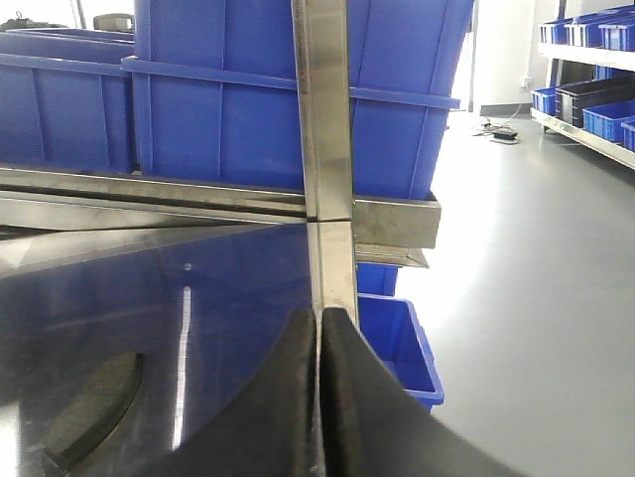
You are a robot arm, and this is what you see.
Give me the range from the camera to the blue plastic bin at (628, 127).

2937 mm

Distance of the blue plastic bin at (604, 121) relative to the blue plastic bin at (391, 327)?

2598 mm

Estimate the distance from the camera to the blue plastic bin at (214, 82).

681 mm

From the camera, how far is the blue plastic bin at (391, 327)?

1306 mm

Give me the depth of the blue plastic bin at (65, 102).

739 mm

